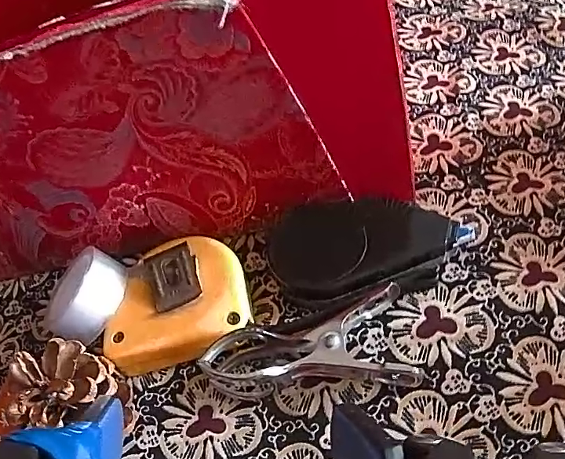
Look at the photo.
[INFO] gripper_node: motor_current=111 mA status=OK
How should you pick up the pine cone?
Gently, so its scales don't snap.

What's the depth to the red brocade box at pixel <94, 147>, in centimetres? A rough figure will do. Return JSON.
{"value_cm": 22}

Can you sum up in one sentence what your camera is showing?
Several small items, including a yellow case with a dark clip and a metal clip, lie on a patterned cloth next to something red with a shiny floral design.

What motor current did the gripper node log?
The gripper node logged a motor current of 111 mA.

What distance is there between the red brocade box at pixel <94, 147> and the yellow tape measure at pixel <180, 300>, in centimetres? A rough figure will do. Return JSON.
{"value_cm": 7}

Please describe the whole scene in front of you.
A dark cloth with a pale floral print covers the surface, and a red item with a brocade-like pattern stands at the back. In front of it are a yellow case, a small white round object, a pine cone, a silver clip and a black object with a blue tip. Parts of what look like my gripper, one of them blue, show along the bottom edge.

